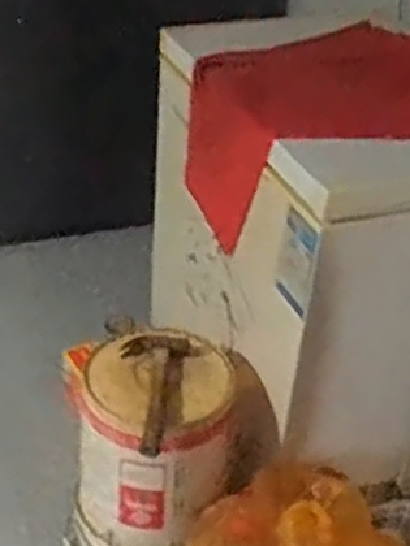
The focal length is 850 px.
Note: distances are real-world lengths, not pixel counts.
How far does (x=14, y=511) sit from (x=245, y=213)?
81.2 cm

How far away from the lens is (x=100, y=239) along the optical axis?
2530 mm

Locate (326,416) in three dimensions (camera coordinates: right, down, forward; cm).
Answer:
(25.0, 29.8, 176.1)

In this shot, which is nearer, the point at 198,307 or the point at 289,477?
the point at 289,477

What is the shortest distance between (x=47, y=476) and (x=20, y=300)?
66.2 centimetres

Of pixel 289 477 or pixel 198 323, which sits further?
pixel 198 323

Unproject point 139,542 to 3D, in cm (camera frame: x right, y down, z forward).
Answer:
(-12.0, 50.3, 154.0)

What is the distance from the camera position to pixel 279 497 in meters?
1.421

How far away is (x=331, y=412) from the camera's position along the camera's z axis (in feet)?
5.752

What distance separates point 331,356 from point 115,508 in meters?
0.525

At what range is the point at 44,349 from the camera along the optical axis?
2180 mm

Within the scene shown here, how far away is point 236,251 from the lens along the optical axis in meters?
1.571

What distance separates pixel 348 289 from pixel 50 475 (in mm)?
763

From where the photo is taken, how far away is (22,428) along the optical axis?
6.448 ft

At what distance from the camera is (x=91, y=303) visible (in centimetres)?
231.5

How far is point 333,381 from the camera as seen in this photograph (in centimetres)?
172.4

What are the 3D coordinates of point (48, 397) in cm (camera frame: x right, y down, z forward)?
(-38.2, 30.4, 204.5)

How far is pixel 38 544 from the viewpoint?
1.680 m

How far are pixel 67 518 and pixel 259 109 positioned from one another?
0.884 metres

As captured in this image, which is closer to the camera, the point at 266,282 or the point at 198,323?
the point at 266,282

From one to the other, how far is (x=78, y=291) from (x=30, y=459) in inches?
23.73
